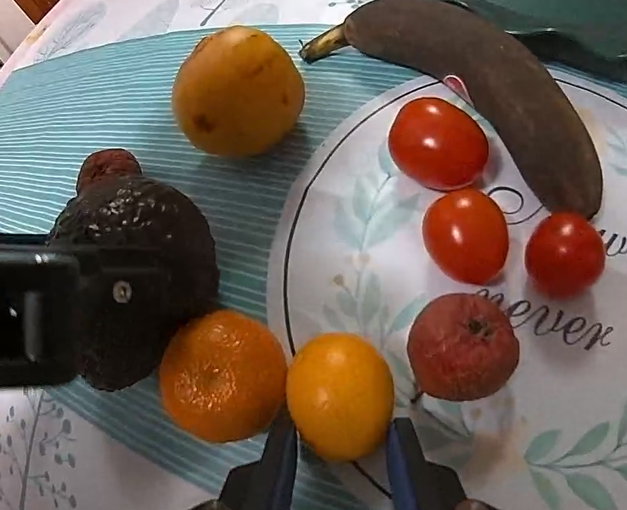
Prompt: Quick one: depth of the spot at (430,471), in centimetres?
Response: 8.2

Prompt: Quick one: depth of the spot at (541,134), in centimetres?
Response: 12.6

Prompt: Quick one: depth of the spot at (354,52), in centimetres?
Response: 20.0

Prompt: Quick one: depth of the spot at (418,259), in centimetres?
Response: 14.5

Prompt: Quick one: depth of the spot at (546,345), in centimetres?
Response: 12.1

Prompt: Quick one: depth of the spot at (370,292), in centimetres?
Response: 14.4

